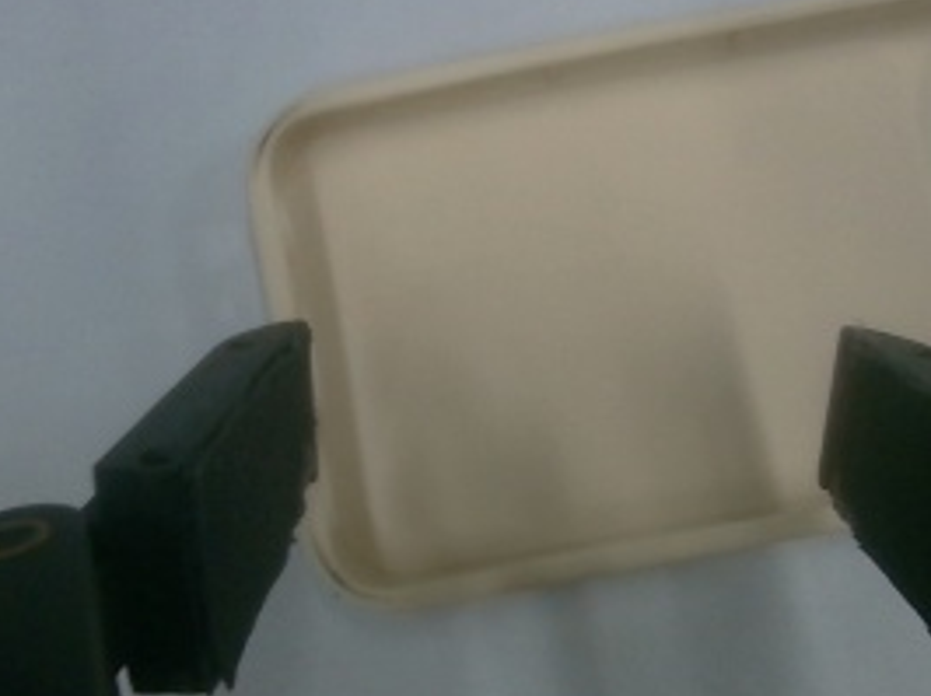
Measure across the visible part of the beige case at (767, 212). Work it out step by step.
Real span: about 8.7 cm
Opposite edges: (733, 17), (824, 531)
Span in the image = sqrt((824 - 733)^2 + (531 - 17)^2) = 522 px
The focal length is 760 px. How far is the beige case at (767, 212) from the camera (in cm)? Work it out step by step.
Distance from the camera = focal length * real span / span in the image = 760 * 8.7 / 522 = 12.7 cm
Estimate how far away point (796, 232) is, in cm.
12.7
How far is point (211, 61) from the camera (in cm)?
13.0
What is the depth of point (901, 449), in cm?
7.9
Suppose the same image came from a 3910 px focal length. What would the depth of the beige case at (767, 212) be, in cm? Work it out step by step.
Distance from the camera = focal length * real span / span in the image = 3910 * 8.7 / 522 = 65.2 cm
